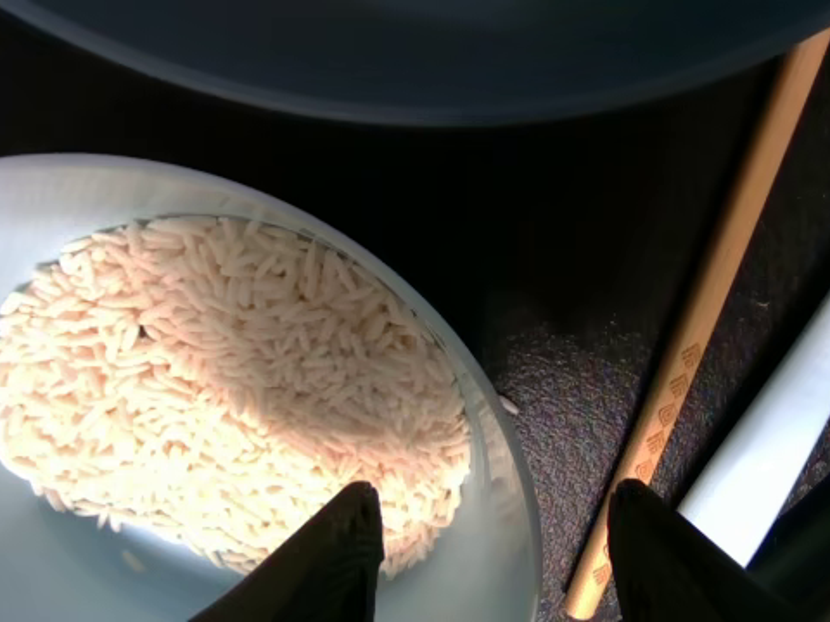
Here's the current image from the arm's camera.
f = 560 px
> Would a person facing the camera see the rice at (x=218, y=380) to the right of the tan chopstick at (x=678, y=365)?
yes
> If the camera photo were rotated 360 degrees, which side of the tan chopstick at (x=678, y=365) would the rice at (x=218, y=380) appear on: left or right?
left
